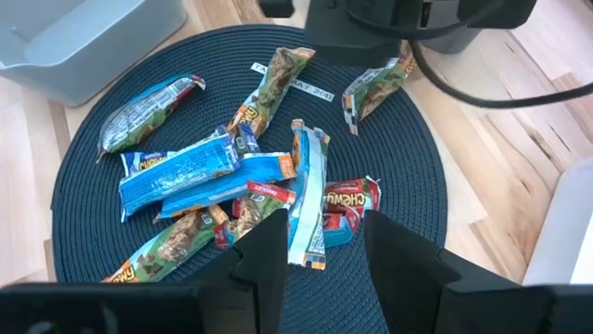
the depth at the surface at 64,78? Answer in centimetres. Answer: Approx. 29.7 cm
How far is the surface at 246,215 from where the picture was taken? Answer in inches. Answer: Approx. 9.2 in
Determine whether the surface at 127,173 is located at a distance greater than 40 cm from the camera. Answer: Nope
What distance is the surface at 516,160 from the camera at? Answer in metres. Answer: Approx. 0.282 m
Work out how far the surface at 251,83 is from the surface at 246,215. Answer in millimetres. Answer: Approx. 160 mm
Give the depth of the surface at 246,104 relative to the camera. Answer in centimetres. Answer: Approx. 29.4 cm
